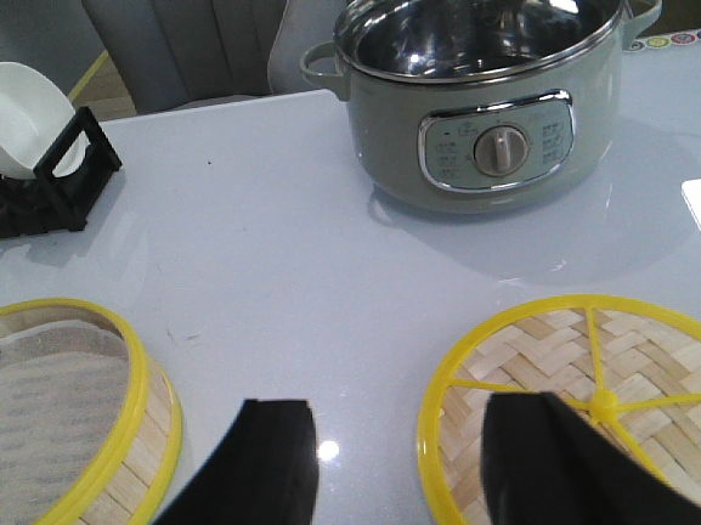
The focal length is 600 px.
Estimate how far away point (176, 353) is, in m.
0.486
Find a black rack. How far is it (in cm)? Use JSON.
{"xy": [44, 203], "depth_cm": 62.3}
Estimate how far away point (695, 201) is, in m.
0.512
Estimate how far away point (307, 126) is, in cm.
70.7
